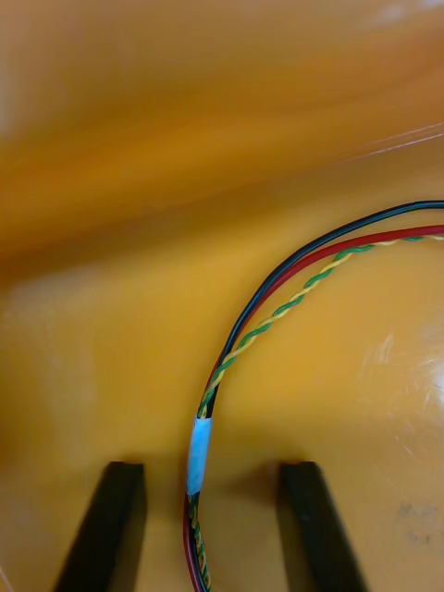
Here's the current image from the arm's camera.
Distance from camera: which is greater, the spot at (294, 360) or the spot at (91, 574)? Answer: spot at (294, 360)
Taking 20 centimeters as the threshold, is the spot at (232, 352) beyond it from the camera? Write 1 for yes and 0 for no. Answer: 0
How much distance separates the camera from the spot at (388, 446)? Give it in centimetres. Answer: 10
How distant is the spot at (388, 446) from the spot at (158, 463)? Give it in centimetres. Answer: 6
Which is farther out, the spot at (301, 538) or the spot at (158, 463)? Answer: spot at (158, 463)
